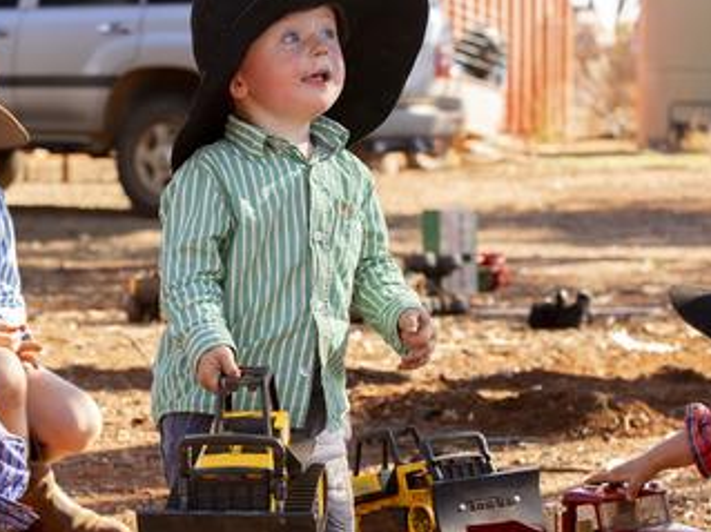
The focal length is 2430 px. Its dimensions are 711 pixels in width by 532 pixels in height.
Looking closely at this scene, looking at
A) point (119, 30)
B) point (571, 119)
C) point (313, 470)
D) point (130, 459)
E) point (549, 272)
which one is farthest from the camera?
point (571, 119)

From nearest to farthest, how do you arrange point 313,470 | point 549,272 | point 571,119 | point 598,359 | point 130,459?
point 313,470 < point 130,459 < point 598,359 < point 549,272 < point 571,119

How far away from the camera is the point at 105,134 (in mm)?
17145

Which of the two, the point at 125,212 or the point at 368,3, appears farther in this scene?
the point at 125,212

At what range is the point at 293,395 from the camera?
4.69 metres

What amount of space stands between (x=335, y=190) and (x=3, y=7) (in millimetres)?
13176

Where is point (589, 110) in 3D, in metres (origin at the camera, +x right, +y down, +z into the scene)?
(3.26, -2.17, 33.94)

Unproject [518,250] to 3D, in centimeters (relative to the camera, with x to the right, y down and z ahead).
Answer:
(103, -10, 1535)

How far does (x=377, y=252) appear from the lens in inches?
195

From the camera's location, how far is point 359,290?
4962 millimetres

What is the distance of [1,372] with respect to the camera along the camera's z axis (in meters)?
5.77

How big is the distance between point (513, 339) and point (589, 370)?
40.5 inches

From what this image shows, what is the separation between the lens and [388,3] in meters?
4.94

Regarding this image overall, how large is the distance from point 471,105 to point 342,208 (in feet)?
45.4

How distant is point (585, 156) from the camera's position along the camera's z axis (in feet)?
84.7

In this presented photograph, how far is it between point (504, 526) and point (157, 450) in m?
2.42

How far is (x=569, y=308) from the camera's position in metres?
11.1

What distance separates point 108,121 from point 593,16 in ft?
84.7

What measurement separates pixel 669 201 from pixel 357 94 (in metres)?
14.6

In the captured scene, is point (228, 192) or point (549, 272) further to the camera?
point (549, 272)

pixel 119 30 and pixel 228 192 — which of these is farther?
pixel 119 30

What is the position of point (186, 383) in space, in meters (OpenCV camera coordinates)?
(-0.32, 0.23, 4.66)

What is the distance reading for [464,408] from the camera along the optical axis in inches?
336
